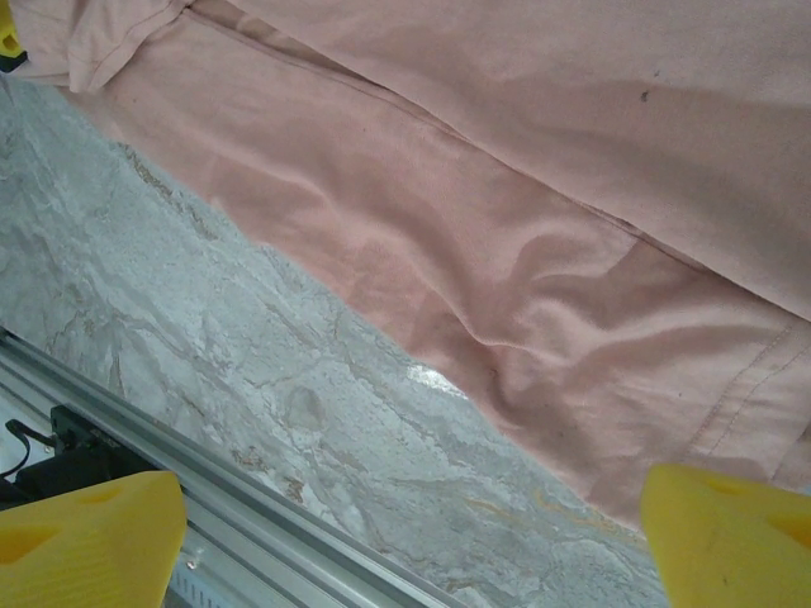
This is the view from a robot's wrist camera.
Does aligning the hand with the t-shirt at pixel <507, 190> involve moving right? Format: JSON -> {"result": true}
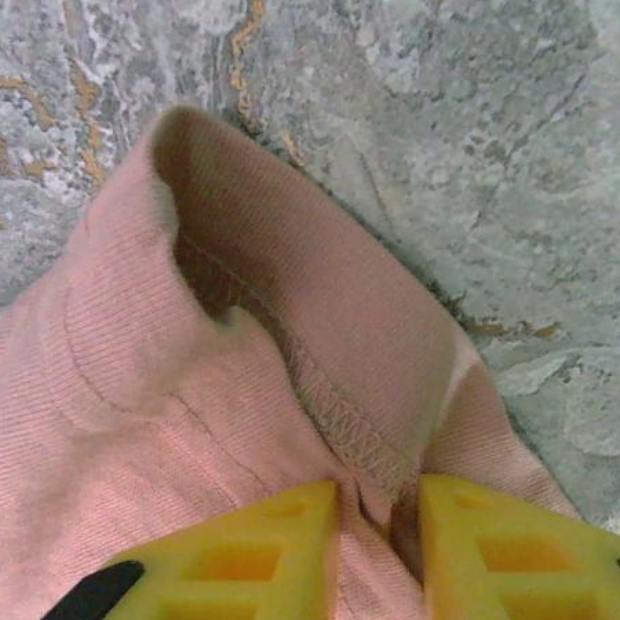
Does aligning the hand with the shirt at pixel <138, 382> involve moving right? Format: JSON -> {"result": false}
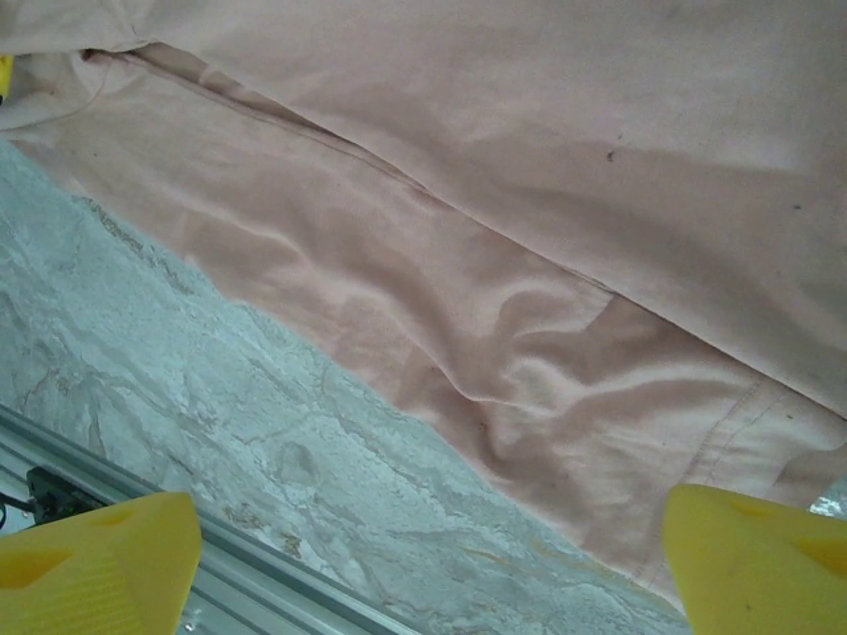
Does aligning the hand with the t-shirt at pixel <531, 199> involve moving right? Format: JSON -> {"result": true}
